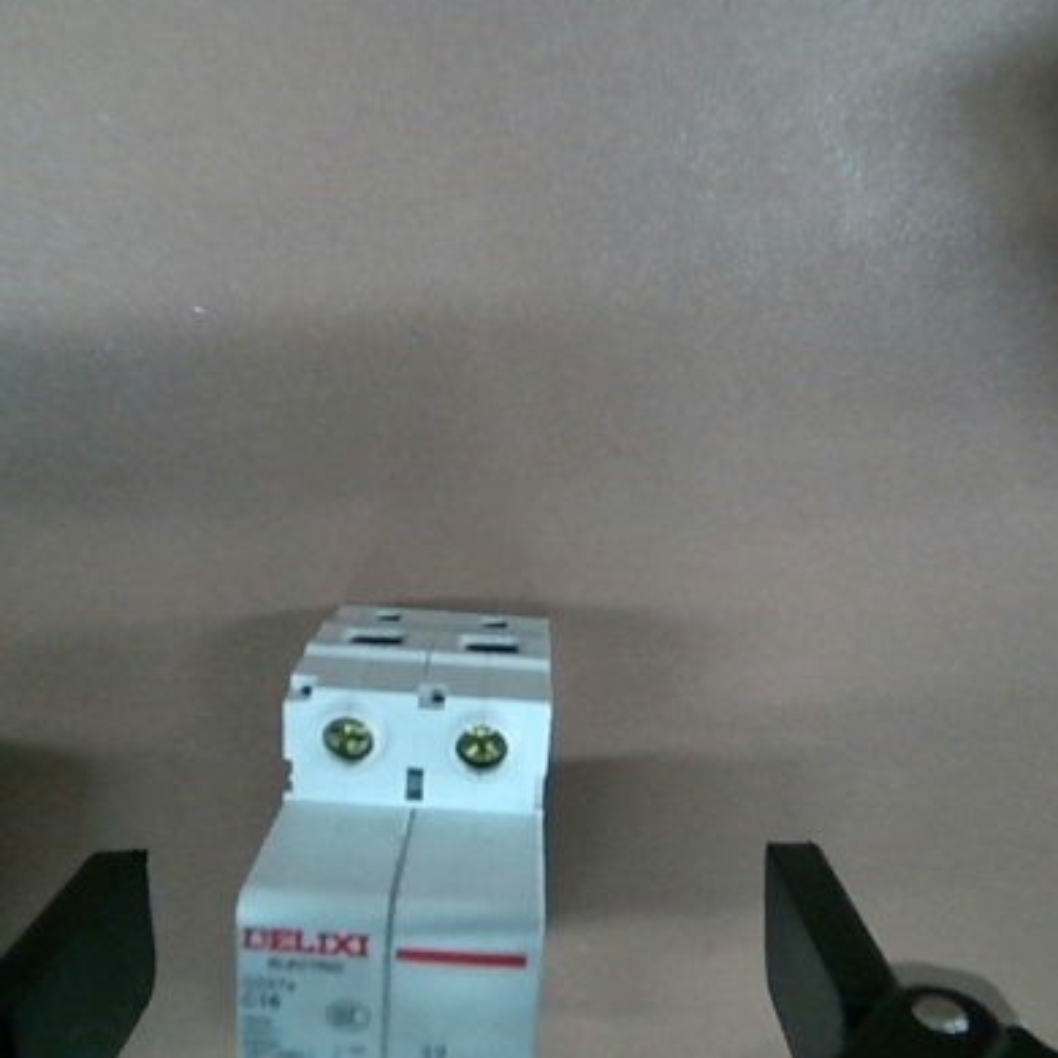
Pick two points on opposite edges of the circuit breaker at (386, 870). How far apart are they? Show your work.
Physical size ≈ 3.5 cm
Edges: (253, 866), (543, 875)
Apparent size = √((543 - 253)² + (875 - 866)²) = 290 px
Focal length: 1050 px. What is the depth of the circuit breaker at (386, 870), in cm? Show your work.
Distance from the camera = focal length × physical size / apparent size = 1050 × 3.5 / 290 = 12.7 cm
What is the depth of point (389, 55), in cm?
16.3
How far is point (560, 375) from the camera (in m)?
0.172
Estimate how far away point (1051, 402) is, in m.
0.170
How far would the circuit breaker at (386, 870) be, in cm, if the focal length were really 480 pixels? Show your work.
Distance from the camera = focal length × physical size / apparent size = 480 × 3.5 / 290 = 5.8 cm
